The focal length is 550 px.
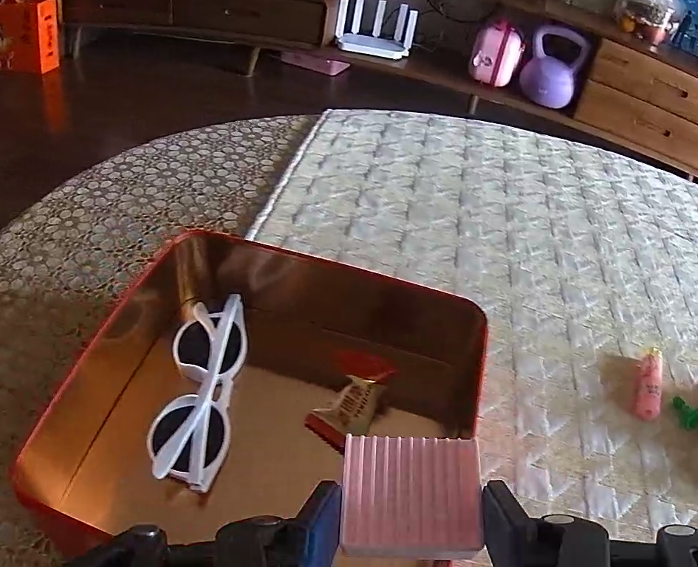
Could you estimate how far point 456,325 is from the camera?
0.298 meters

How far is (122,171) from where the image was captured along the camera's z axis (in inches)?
18.72

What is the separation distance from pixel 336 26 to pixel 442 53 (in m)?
0.380

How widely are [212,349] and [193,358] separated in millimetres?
26

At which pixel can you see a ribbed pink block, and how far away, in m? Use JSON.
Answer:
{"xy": [412, 495], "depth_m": 0.140}

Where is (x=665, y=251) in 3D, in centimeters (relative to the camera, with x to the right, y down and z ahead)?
(30.8, -4.0, 48.1)

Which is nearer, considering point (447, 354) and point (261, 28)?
point (447, 354)

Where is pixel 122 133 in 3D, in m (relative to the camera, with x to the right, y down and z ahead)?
(-0.682, -0.462, 1.527)

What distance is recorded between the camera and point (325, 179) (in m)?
0.482

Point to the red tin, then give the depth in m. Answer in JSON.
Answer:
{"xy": [49, 443], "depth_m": 0.213}

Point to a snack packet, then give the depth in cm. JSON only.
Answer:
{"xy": [353, 405], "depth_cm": 27.6}

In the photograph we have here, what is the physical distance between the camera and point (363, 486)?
14.4 centimetres

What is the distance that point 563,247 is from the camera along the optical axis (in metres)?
0.453

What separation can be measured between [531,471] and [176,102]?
5.588 ft

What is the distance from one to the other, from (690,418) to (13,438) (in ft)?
1.395

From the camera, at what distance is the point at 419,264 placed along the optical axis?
408 mm

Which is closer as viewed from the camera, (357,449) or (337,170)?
(357,449)

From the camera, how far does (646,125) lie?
148.8 cm

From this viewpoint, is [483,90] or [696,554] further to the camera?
[483,90]

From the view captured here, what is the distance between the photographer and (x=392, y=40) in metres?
1.760
